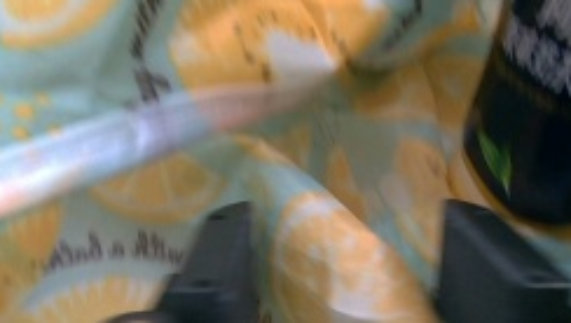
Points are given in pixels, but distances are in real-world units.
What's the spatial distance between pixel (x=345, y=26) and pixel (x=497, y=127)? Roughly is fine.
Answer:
approx. 44 mm
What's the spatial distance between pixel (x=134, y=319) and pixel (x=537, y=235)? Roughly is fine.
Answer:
approx. 79 mm
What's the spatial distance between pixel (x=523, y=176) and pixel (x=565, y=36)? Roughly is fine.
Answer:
approx. 35 mm
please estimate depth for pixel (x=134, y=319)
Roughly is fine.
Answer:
approx. 67 mm
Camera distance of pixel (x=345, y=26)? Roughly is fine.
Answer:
approx. 128 mm
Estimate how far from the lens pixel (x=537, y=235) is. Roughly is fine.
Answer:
approx. 100 mm
